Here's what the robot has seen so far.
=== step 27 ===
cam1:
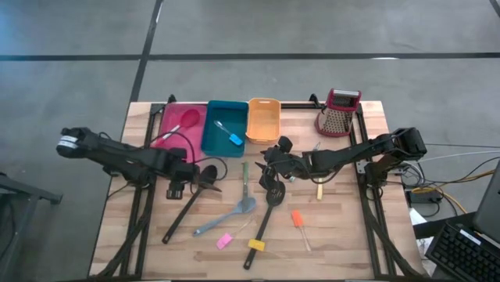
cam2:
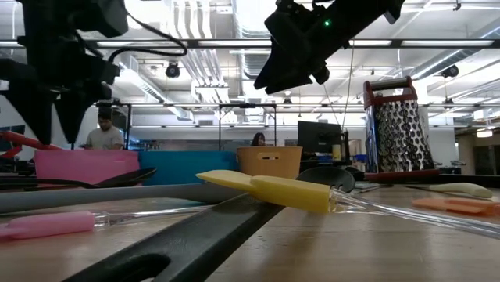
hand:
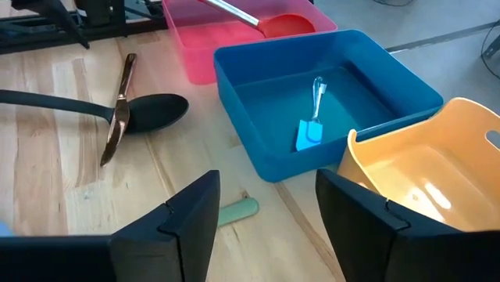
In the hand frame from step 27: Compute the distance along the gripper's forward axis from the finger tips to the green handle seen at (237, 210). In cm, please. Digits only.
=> 12.3
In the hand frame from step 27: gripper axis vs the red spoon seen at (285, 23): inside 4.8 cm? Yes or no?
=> no
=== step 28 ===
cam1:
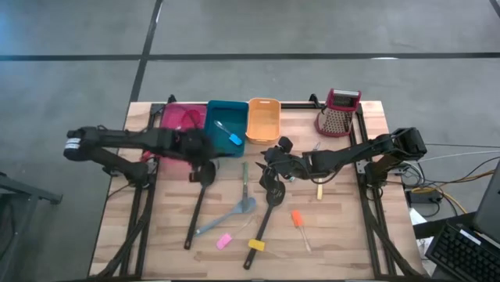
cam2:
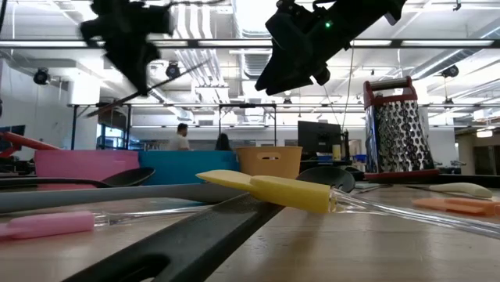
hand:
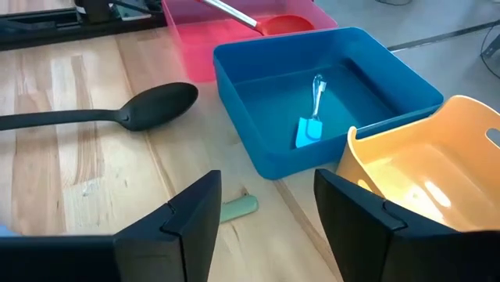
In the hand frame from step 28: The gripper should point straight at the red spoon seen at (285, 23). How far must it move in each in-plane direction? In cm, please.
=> 5.7 to the right, 9.0 up
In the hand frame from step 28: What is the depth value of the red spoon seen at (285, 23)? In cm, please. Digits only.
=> 46.7
